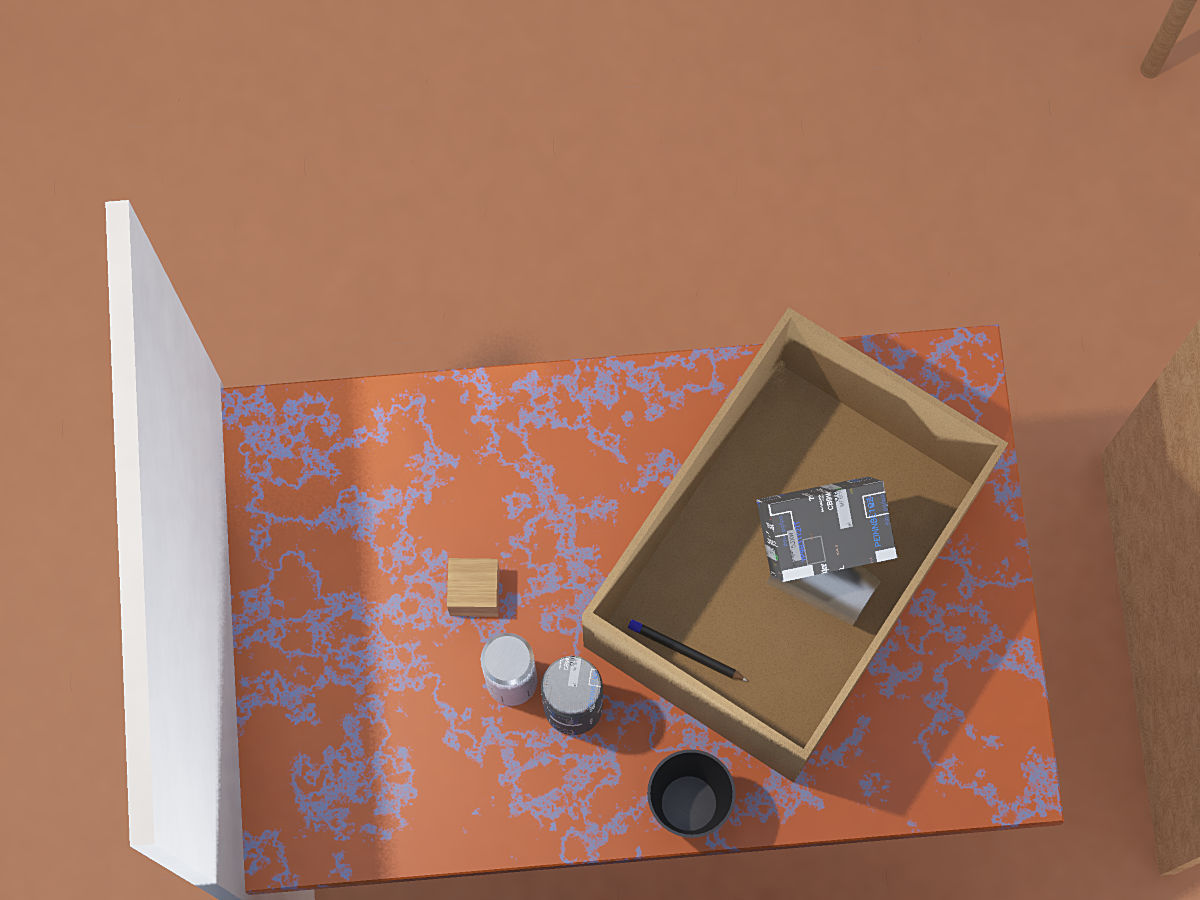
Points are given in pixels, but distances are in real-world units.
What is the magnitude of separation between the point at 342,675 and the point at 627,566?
1.113 ft

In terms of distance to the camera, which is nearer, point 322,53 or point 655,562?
point 655,562

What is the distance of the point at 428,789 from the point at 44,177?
129.0 centimetres

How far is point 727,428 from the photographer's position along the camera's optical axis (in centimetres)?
266.8

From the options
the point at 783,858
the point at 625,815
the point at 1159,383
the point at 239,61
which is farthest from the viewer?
the point at 239,61

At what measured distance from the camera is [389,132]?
356.1 cm

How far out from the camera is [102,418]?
345.6 centimetres

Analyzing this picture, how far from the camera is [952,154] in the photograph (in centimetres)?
355.0

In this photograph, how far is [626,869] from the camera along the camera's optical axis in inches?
129.92

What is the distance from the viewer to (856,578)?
2.64 metres

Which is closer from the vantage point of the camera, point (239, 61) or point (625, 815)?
point (625, 815)

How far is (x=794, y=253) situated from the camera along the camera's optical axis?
351.4 cm

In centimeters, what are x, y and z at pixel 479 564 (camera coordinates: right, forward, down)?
(-12.5, 266.4, 11.9)

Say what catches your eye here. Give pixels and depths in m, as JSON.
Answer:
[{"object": "can", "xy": [509, 669], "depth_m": 2.552}, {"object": "cup", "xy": [691, 793], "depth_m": 2.650}]

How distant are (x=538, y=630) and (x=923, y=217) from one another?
109.7 centimetres

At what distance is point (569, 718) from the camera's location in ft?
8.39

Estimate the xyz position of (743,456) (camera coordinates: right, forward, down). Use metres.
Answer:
(0.153, 2.743, 0.007)

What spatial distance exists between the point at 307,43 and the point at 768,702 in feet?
4.50
